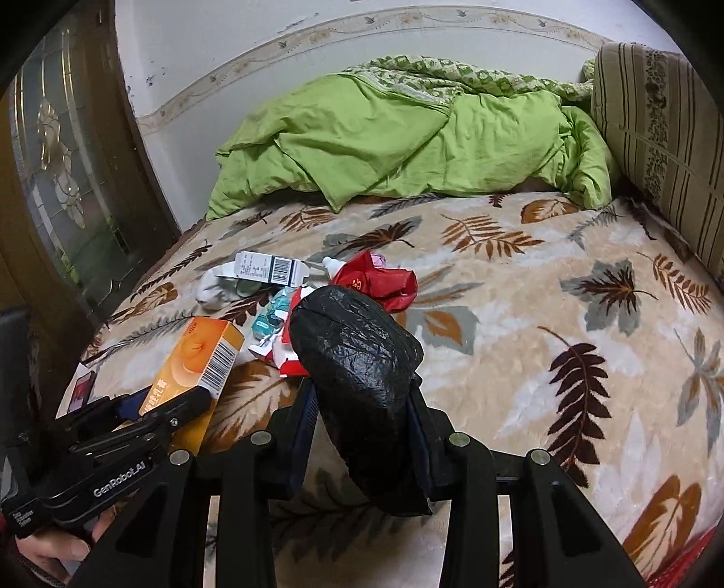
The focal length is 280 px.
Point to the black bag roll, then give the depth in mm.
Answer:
(357,362), 109 mm

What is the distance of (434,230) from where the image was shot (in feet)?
1.348

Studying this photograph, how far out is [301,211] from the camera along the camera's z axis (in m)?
0.566

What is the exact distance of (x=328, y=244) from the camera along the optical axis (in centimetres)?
43.4

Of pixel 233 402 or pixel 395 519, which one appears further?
pixel 233 402

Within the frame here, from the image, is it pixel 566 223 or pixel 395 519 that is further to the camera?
pixel 566 223

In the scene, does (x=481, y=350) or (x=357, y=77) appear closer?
(x=481, y=350)

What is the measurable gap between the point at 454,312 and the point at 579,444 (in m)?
0.177

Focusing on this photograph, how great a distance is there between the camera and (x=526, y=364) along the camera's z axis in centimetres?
20.0

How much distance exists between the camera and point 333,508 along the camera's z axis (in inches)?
5.84

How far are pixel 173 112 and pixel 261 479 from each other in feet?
4.295

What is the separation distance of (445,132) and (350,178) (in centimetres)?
24.2

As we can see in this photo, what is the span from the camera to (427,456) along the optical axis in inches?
2.86

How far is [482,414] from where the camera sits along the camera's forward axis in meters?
0.180

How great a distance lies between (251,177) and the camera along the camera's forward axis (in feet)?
1.932

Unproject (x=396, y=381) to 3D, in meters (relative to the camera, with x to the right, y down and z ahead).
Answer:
(0.016, 0.028, 0.110)

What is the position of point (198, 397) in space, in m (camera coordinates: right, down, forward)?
(-0.105, 0.057, 0.157)

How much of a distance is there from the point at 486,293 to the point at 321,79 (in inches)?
27.97
